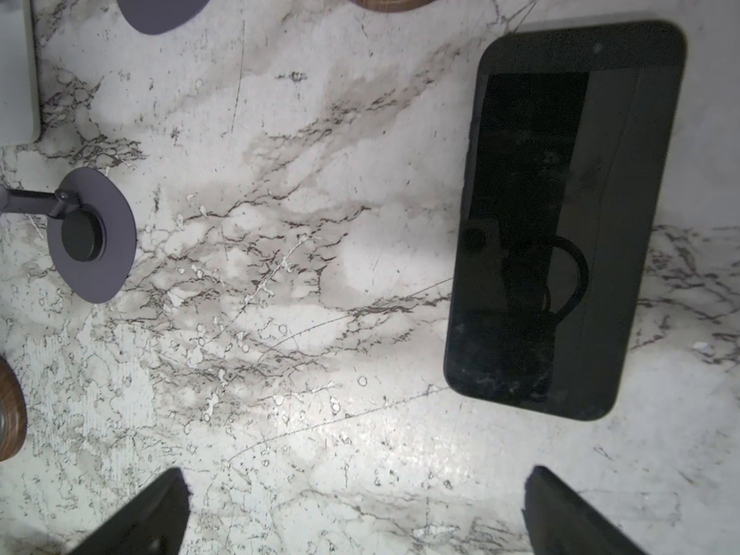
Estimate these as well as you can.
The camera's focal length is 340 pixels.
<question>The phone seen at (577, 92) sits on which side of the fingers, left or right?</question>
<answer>Right</answer>
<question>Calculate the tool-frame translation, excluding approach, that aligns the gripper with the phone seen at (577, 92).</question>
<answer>8.9 centimeters right, 9.3 centimeters up</answer>
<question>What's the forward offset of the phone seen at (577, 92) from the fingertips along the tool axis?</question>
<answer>Roughly 8.9 centimeters</answer>
